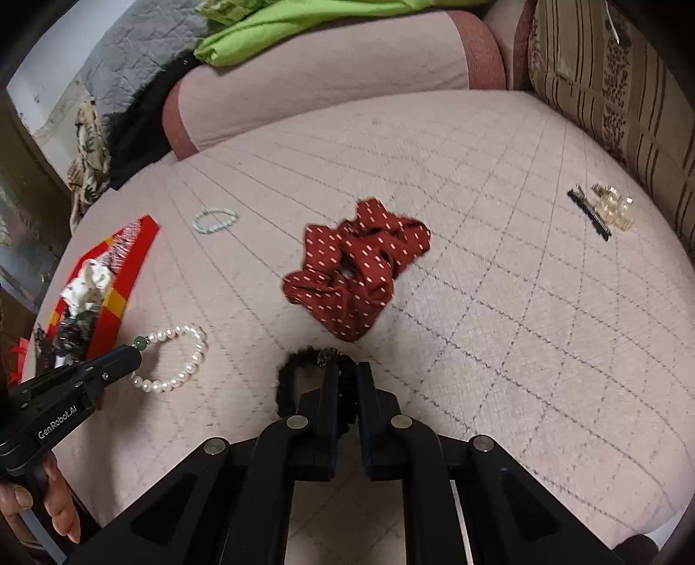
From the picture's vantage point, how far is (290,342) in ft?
0.55

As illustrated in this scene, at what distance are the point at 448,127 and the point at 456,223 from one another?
18.4cm

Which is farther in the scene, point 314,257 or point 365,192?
point 365,192

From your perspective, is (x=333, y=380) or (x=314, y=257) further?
(x=314, y=257)

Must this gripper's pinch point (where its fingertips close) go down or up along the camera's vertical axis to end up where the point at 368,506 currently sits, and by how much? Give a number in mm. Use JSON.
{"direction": "down", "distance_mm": 67}

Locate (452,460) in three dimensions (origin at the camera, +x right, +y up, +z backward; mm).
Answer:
(31, -45, -61)

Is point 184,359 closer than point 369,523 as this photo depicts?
No

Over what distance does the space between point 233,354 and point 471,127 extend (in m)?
0.36

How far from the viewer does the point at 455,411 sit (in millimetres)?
120

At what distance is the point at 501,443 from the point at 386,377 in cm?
7.4

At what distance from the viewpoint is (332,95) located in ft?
1.34

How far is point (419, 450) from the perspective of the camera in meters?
0.06

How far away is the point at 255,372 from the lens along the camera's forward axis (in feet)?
0.53

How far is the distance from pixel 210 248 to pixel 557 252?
1.021 feet

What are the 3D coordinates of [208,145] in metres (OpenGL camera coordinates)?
(-0.311, 0.359, -0.485)

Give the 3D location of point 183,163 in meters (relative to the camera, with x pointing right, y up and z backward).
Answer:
(-0.354, 0.305, -0.459)

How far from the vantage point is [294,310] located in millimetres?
180

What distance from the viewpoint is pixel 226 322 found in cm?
19.1

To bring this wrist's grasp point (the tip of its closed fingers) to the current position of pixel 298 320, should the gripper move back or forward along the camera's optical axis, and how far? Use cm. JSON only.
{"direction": "forward", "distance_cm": 4.5}

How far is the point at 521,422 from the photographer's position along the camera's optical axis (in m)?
0.10

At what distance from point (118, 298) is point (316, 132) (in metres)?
0.34

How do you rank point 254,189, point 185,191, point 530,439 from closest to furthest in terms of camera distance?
point 530,439
point 254,189
point 185,191

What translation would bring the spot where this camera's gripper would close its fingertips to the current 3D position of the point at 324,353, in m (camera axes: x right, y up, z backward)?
(-0.012, 0.006, -0.024)

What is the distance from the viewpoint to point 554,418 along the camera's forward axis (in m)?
0.10

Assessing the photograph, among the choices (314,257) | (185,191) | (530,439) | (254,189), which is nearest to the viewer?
(530,439)

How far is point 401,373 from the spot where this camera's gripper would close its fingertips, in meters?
0.03

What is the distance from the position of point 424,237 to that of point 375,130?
22.3 centimetres
